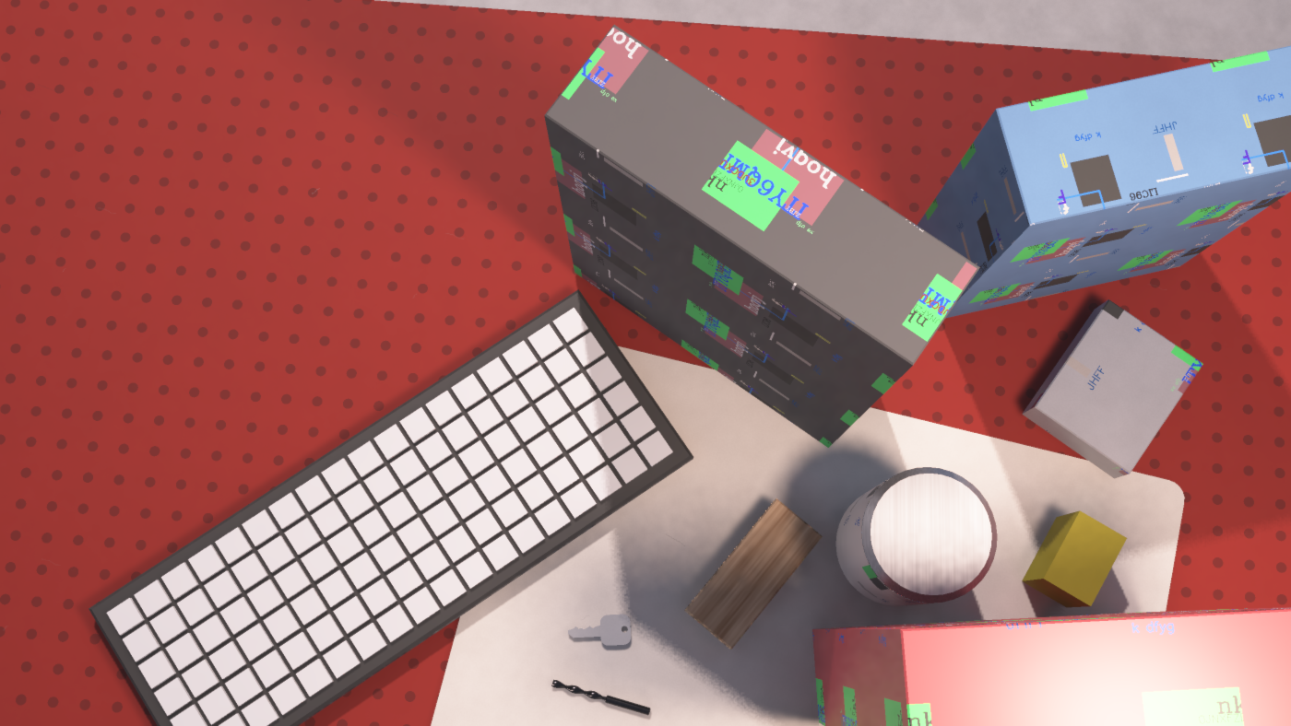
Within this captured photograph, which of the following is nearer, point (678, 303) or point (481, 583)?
point (678, 303)

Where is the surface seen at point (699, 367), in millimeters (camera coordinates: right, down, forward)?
(35, 3, 863)

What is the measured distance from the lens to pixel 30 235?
88.2cm

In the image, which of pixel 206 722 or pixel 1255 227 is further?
pixel 1255 227

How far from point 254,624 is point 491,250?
276 millimetres

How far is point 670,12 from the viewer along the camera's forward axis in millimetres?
1929

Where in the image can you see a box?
(742, 240)

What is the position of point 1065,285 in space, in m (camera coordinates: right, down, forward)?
(0.265, -0.049, 0.851)

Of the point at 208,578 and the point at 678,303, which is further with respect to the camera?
the point at 208,578

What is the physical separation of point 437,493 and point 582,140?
0.306m

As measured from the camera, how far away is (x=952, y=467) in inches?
33.51

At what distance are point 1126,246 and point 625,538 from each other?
34.5cm

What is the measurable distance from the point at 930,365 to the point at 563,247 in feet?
0.817

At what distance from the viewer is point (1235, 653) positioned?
0.543m

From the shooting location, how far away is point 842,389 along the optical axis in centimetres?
69.9

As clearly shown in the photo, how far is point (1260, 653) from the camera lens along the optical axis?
0.543 metres

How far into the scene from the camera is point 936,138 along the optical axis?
2.937 feet

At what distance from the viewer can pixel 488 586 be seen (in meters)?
0.823
